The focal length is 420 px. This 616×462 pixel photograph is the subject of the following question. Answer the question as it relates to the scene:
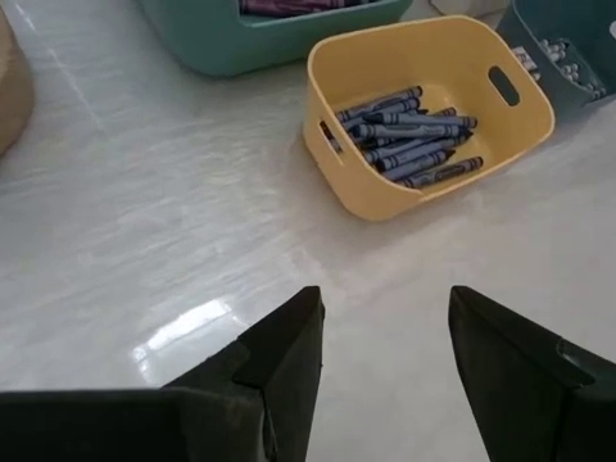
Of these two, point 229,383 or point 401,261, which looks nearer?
point 229,383

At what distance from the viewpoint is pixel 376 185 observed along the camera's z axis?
224 millimetres

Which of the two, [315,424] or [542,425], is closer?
[542,425]

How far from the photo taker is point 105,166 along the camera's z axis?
0.24m

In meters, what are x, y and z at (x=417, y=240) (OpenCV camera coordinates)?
(0.074, 0.007, 0.275)

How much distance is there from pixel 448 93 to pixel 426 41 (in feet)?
0.17

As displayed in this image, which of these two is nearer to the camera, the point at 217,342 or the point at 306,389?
the point at 306,389

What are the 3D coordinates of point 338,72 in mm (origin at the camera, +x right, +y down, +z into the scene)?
(19, -100, 262)

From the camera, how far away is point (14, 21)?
10.21 inches

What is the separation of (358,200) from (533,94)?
148 millimetres

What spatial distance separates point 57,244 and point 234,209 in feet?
0.29

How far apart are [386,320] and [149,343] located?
5.12 inches

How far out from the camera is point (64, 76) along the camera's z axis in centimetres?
25.4

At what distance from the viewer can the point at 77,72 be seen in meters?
0.26

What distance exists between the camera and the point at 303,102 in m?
0.30

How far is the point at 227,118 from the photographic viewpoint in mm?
274

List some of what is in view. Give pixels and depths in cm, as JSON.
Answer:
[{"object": "yellow bin", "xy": [427, 116], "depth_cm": 29.2}]

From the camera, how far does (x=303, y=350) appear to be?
0.08 meters
